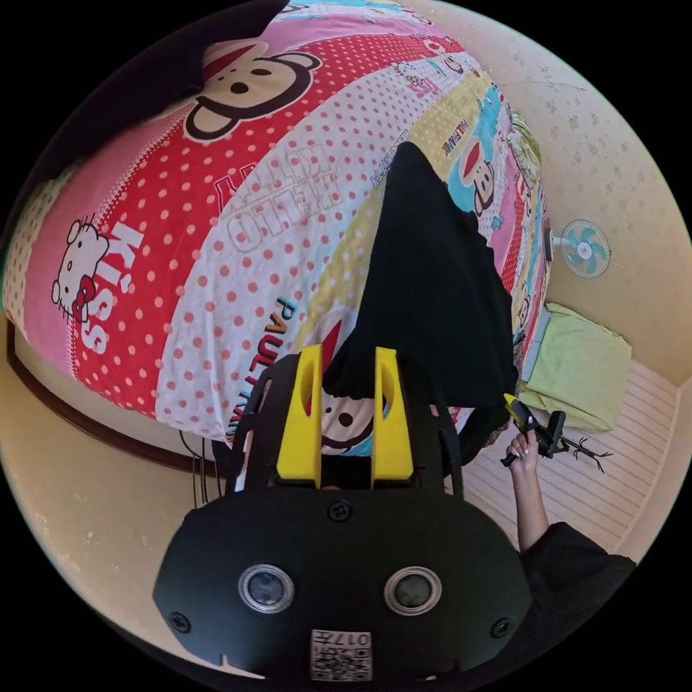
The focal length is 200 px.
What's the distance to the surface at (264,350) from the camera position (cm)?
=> 19.4 cm
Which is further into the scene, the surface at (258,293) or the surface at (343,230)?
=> the surface at (343,230)
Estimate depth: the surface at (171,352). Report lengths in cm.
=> 14.1 cm
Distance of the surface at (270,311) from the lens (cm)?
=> 18.6 cm
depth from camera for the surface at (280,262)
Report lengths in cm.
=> 17.9 cm
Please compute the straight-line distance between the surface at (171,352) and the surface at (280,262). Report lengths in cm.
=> 13.2 cm
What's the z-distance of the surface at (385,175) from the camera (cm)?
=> 20.5 cm
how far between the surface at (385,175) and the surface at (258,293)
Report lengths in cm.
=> 22.2 cm
